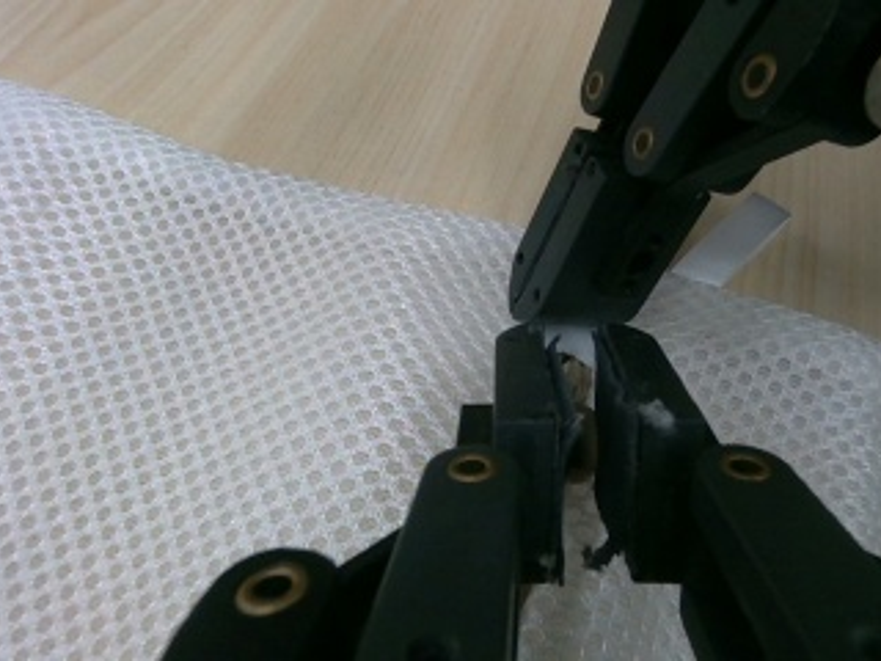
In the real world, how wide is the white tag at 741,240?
11 mm
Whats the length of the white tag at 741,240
25 mm
